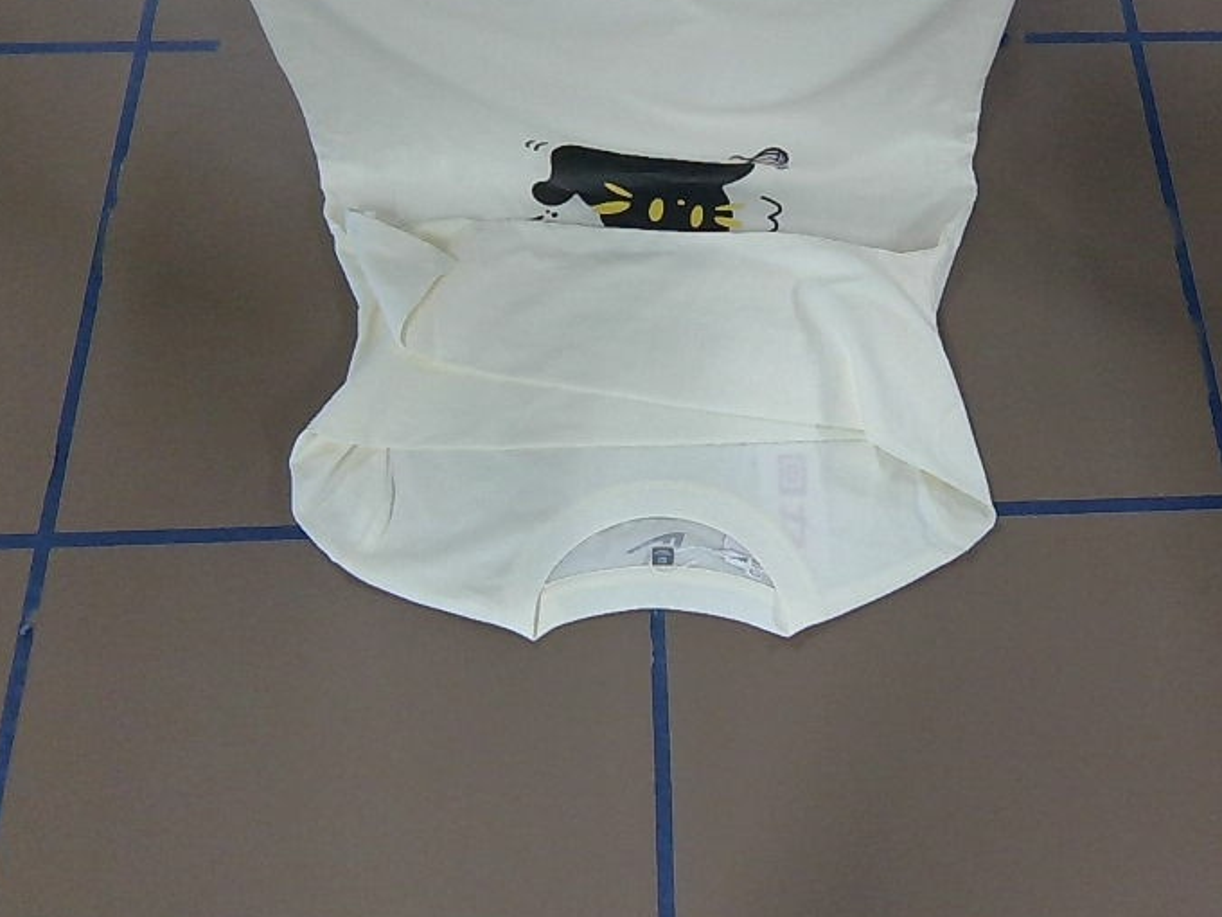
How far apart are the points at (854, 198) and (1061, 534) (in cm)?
28.9
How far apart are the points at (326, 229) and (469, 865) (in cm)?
45.1
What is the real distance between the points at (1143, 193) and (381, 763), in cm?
68.0
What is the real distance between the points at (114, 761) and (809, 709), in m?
0.425
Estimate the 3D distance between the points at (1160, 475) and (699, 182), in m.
0.393
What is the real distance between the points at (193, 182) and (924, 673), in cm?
63.3
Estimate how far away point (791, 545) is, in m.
0.820
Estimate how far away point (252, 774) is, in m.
0.753
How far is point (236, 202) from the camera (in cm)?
91.9
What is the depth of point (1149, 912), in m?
0.746
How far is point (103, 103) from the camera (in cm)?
94.1
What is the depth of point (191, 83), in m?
0.960
